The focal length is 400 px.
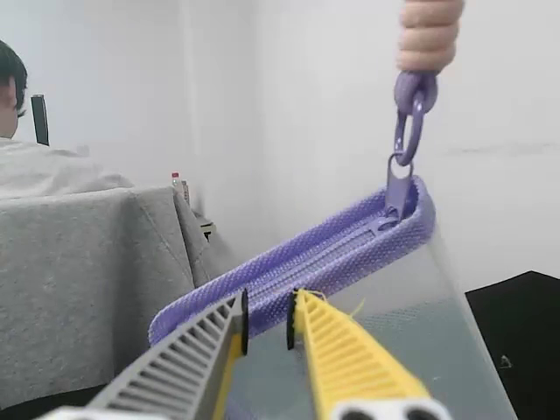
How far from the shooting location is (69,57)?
172.7 centimetres

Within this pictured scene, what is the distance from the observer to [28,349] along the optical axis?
0.431 metres

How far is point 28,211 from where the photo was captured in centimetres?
44.6

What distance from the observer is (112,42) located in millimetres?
1770

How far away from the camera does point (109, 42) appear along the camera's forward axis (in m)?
1.766

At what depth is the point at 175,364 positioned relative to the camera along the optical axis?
88 millimetres

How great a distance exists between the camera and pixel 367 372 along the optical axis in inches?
3.33

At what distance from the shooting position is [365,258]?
0.152 meters

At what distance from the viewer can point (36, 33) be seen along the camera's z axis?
168.4cm
